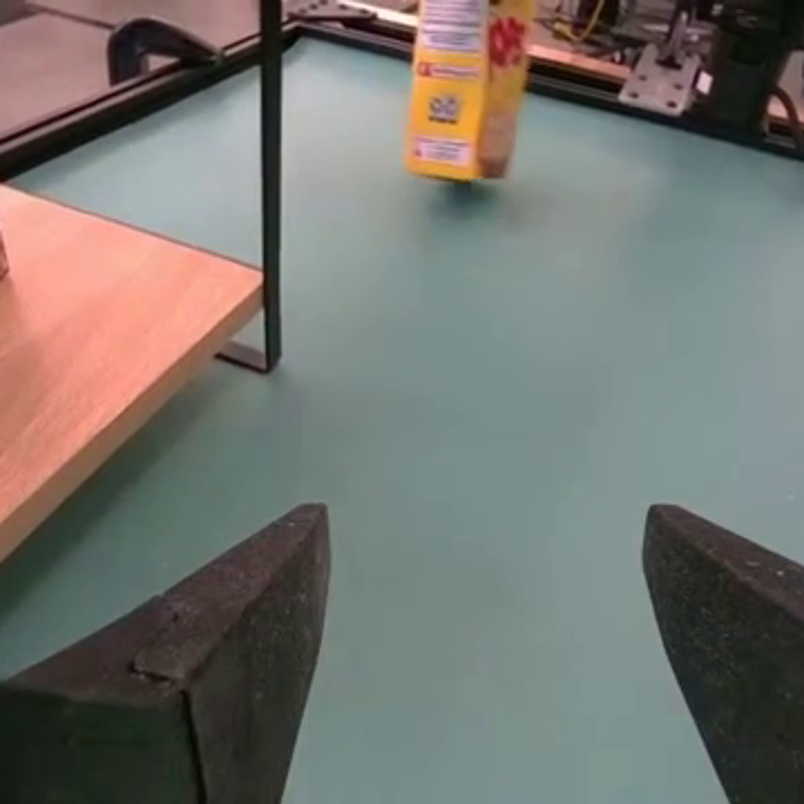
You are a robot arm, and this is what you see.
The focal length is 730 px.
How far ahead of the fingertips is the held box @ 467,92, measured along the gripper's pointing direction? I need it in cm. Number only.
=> 31.4
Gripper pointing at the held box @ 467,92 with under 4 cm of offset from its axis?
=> No.
